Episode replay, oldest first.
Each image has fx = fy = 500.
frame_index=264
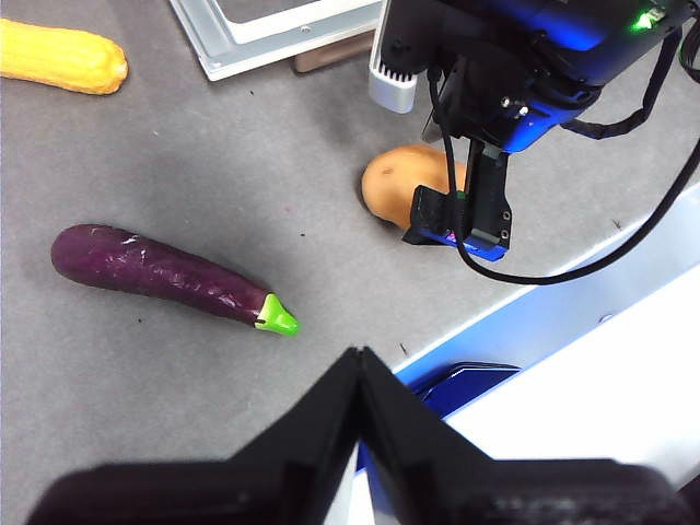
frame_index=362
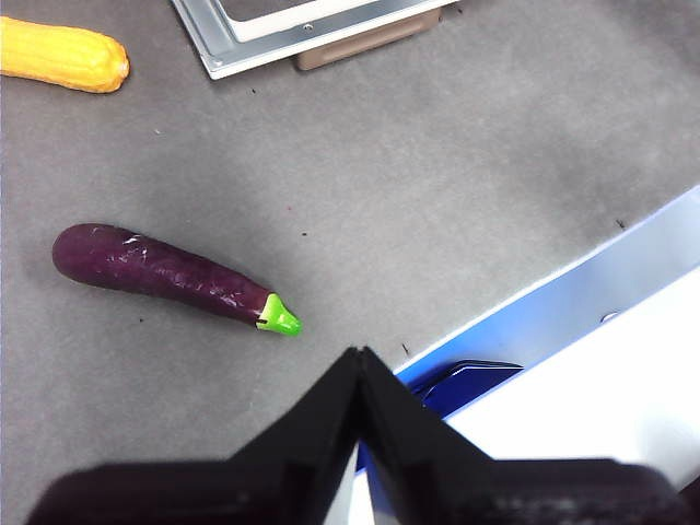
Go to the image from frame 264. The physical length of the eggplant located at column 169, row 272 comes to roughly 15.3cm.
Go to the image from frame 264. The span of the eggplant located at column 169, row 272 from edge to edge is 3.3cm.
